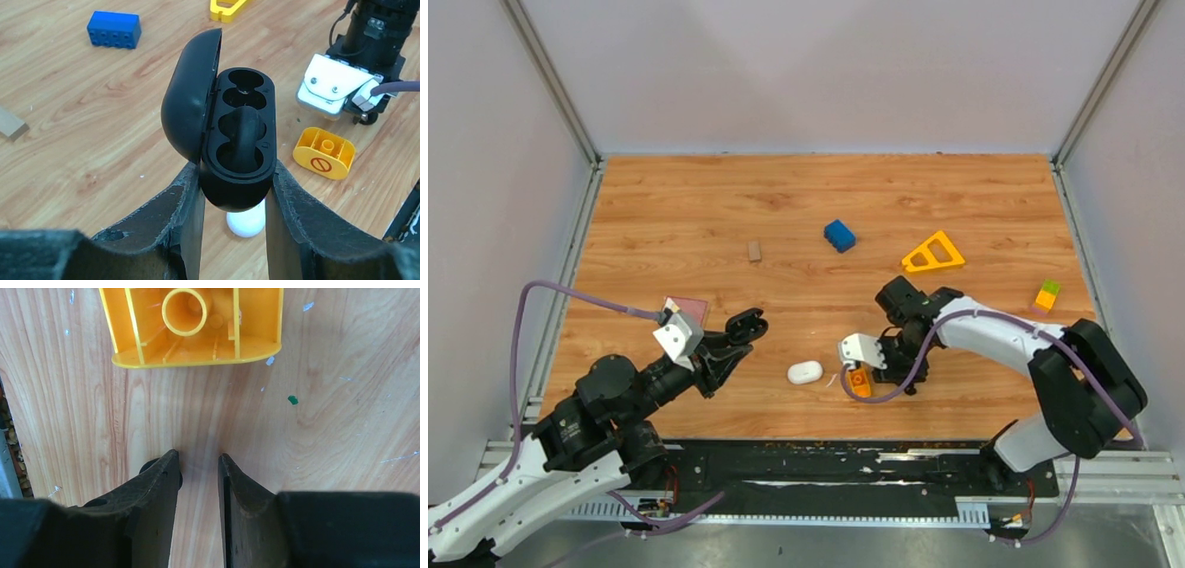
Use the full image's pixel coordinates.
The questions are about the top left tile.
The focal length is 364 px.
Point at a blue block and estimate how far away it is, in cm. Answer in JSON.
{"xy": [114, 28], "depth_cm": 49.6}
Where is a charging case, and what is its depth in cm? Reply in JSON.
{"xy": [234, 190], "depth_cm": 10.6}
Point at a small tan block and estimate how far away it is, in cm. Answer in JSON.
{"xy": [4, 121], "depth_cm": 41.6}
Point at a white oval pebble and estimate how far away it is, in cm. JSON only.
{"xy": [247, 221], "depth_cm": 35.4}
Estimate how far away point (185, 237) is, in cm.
8.3
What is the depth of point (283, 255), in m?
0.094
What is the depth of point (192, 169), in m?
0.125
